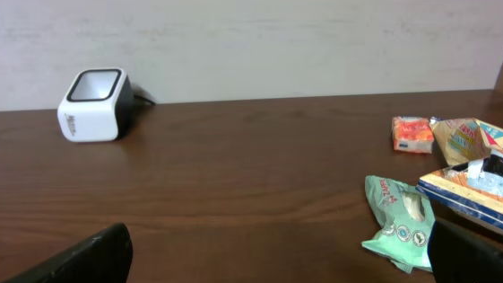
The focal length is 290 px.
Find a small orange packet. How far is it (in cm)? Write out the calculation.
Position in the image: (411, 134)
Endpoints: (393, 134), (432, 134)
Span in pixels = 432 - 393 = 39 px
Actual span ≈ 5.5 cm
Distance = focal length × actual span / span in pixels = 290 × 5.5 / 39 = 40.9 cm
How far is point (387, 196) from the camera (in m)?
0.300
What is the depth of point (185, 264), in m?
0.277
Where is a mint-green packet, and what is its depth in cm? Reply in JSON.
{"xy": [402, 221], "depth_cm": 27.1}
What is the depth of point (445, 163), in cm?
41.0
